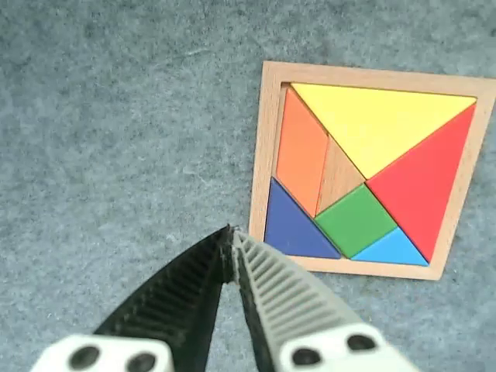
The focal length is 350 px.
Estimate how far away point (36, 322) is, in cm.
24.3
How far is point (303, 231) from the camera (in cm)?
20.8
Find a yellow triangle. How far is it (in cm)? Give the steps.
Position in the image: (380, 125)
Opposite edges: (376, 173), (383, 90)
Size in pixels = √((383 − 376)² + (173 − 90)²) = 83 px
Physical size ≈ 4.4 cm
Depth = focal length × physical size / size in pixels = 350 × 4.4 / 83 = 18.6 cm
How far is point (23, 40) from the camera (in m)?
0.182
